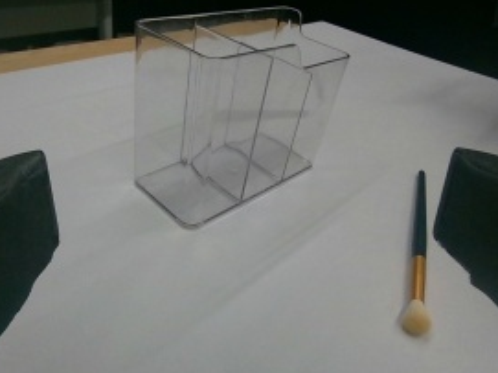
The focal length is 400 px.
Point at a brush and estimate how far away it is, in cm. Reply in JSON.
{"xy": [418, 247], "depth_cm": 23.6}
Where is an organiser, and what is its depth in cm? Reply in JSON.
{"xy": [234, 136], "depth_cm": 21.4}
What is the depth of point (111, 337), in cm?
17.3
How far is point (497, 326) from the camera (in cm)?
20.5
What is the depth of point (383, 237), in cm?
25.1
